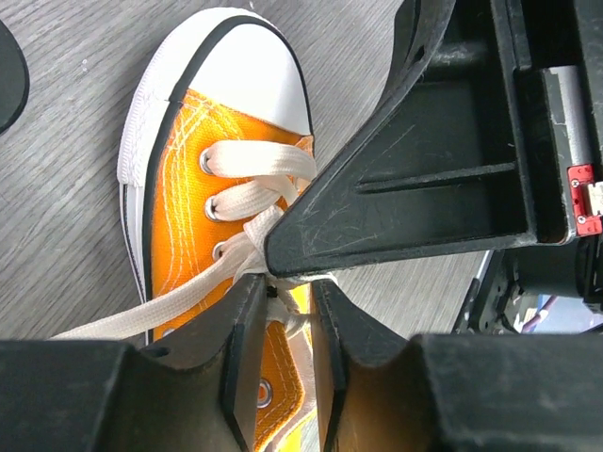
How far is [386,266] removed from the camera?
0.936 feet

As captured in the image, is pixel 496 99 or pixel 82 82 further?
pixel 82 82

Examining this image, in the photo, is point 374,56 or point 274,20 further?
point 374,56

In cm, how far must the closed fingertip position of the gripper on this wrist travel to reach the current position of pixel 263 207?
2.7

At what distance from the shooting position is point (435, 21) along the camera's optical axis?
0.125 meters

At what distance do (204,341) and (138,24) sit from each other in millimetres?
147

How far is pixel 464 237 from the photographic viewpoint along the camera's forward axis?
13.1 cm

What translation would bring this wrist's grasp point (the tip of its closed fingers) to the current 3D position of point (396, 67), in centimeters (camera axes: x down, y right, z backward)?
(-7.9, 4.2, -0.6)

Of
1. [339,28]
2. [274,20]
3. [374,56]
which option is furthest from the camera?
[374,56]

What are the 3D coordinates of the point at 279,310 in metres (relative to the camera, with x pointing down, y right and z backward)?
(0.029, -0.008, -0.139)

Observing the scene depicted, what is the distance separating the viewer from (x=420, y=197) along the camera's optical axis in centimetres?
13.2

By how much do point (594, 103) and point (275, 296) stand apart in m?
0.111

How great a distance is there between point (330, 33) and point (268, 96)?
115 mm

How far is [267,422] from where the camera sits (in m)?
0.127

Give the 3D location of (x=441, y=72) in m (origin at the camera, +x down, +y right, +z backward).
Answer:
(-0.049, 0.045, -0.131)

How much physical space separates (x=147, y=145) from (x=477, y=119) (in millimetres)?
113

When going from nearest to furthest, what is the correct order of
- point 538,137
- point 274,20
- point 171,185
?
1. point 538,137
2. point 171,185
3. point 274,20

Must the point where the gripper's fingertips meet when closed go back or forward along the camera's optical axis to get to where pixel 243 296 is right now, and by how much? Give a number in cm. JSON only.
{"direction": "back", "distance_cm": 3.5}

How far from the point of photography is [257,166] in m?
0.143

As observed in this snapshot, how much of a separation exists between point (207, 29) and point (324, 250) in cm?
9.3

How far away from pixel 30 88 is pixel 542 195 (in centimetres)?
17.3

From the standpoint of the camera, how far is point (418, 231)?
13.2 centimetres

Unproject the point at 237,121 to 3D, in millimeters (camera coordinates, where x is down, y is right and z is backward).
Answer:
(-38, -23, -148)

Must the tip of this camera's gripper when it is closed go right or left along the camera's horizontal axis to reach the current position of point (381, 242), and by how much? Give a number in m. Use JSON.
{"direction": "right", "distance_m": 0.032}

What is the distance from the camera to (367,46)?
27.1cm

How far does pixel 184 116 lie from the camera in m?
0.142

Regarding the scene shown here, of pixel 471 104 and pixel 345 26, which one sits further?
pixel 345 26
